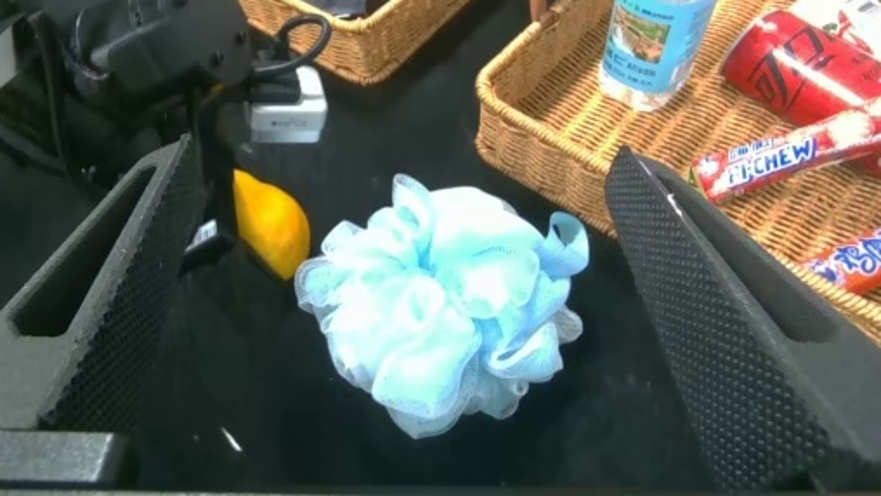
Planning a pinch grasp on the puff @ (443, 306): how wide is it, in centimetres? About 13.0 centimetres.
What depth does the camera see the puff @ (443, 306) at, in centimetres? Roughly 28.0 centimetres.
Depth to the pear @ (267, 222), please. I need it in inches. Approximately 14.6 inches.
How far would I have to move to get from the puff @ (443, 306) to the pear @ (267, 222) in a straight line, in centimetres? Around 14.0 centimetres.
